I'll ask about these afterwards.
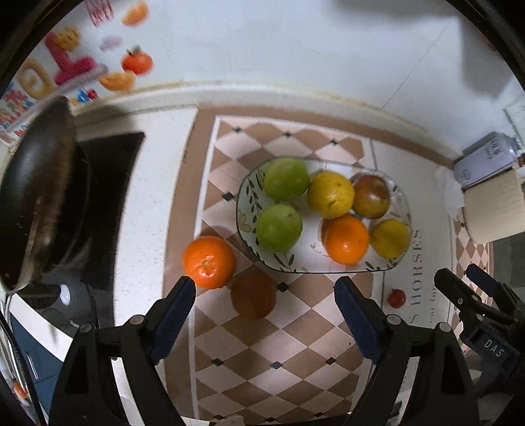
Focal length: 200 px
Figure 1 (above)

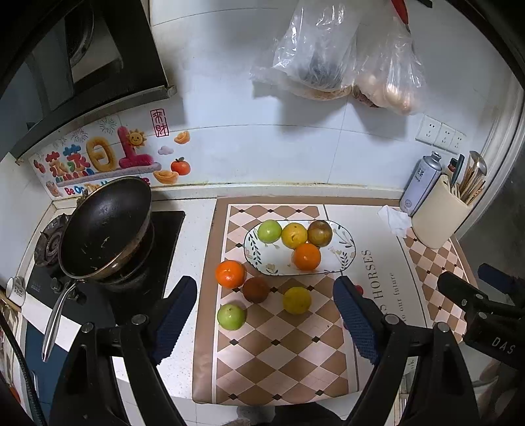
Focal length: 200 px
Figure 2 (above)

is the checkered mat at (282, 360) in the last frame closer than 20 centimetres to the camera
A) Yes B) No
B
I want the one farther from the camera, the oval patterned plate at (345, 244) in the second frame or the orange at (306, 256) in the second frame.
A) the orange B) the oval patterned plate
B
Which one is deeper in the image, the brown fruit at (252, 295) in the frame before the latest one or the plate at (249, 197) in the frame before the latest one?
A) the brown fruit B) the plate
B
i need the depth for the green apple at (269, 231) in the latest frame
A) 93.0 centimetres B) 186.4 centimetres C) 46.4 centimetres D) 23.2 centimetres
C
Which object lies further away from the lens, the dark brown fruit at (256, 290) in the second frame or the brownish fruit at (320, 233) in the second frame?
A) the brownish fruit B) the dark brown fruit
A
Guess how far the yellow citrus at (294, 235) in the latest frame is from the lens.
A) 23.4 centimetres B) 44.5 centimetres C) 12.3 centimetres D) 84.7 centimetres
B
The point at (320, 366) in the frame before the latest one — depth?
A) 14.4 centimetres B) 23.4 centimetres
B
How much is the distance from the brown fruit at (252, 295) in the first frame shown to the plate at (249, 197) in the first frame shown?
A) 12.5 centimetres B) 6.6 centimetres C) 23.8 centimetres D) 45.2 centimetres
A
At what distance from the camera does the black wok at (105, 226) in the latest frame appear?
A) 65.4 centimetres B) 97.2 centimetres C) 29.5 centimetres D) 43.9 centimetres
D
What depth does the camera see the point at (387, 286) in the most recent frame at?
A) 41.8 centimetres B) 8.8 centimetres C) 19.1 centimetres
A
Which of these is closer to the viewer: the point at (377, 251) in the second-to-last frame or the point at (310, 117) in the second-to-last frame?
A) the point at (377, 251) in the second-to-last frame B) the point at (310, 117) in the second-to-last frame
A
